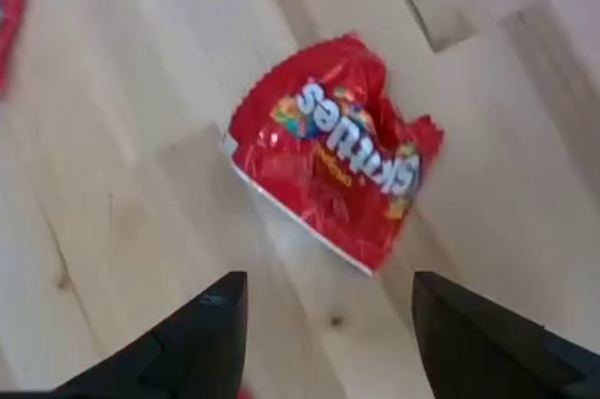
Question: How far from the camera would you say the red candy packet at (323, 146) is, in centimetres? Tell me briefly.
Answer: Roughly 17 cm.

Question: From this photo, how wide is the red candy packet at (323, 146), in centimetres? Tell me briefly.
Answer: About 7 cm, judging by the image.

